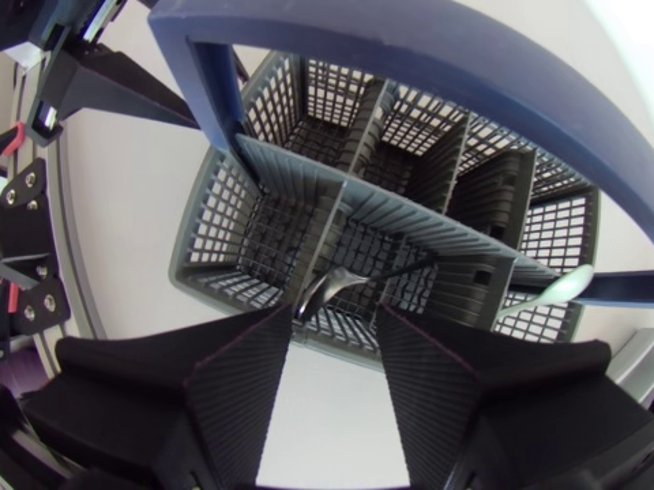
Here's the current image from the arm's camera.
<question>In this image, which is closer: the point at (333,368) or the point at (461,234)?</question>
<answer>The point at (461,234)</answer>
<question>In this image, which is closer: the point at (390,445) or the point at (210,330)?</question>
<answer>The point at (210,330)</answer>
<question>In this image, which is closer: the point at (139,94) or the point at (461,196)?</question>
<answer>The point at (139,94)</answer>
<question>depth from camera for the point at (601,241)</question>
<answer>271 millimetres</answer>
